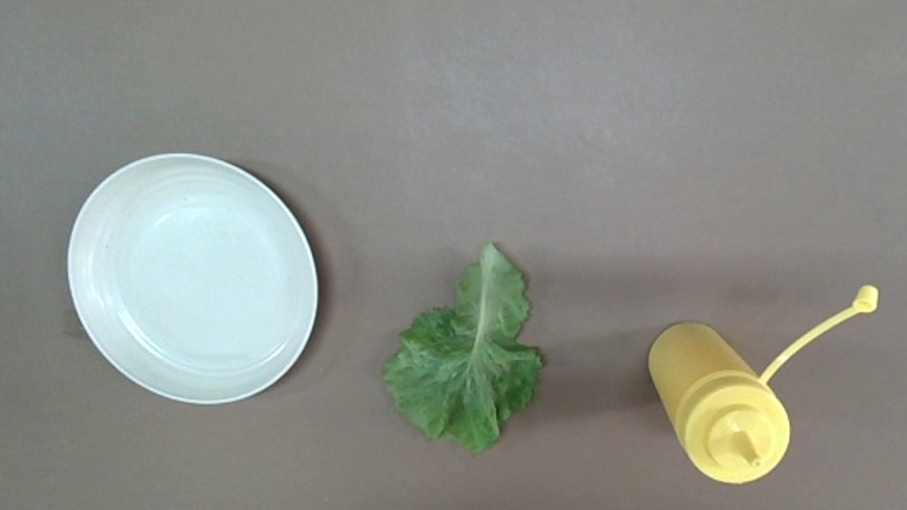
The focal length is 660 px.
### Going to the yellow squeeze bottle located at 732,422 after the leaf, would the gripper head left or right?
right

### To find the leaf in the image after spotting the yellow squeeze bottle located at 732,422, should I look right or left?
left

